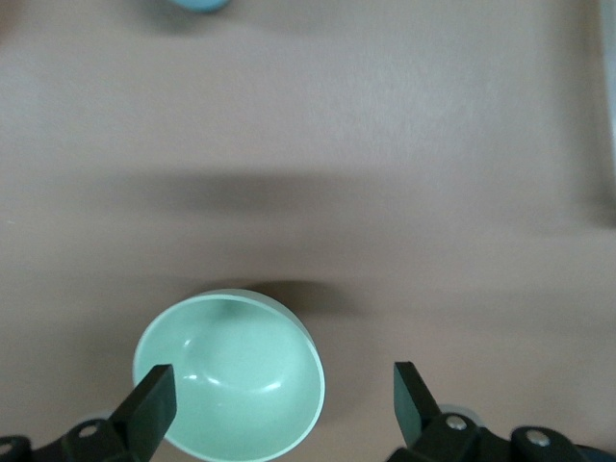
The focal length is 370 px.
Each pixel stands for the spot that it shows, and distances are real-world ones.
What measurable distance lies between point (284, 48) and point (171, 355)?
242 mm

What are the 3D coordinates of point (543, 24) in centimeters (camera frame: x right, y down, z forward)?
(15.1, -13.5, 24.0)

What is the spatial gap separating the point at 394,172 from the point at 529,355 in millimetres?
182

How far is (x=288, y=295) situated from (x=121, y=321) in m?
0.14

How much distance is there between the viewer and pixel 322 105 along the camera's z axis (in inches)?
10.26

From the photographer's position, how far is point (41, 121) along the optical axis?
0.28 meters

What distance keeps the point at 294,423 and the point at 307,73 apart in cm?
25.1

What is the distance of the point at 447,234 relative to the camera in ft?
0.90

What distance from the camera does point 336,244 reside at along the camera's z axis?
28.3cm

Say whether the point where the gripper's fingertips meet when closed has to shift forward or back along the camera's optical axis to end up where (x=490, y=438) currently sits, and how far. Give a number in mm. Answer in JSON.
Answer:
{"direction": "back", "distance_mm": 60}

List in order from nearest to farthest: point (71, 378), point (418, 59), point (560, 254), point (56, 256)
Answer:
point (418, 59)
point (560, 254)
point (56, 256)
point (71, 378)

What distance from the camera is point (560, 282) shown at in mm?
277

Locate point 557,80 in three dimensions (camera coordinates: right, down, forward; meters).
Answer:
(0.165, -0.102, 0.246)

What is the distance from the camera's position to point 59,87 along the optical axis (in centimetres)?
26.9

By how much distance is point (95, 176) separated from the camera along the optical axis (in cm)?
28.3

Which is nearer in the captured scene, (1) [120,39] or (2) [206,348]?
(1) [120,39]

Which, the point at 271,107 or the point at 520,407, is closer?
the point at 271,107

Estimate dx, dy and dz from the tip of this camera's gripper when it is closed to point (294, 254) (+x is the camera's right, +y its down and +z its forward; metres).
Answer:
(-0.002, -0.043, 0.123)

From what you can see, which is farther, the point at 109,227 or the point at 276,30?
the point at 109,227

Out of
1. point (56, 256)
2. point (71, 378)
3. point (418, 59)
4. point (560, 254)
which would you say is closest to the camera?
point (418, 59)

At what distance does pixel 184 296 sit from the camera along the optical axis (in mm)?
301

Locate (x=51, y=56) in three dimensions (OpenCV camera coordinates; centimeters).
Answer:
(-18.6, -12.6, 26.5)

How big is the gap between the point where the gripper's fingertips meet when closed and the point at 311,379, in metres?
0.13

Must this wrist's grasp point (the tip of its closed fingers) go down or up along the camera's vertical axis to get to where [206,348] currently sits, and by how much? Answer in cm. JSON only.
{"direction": "down", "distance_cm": 3.6}

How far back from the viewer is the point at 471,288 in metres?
0.28

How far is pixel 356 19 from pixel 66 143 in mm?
229

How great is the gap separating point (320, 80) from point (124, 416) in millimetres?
225
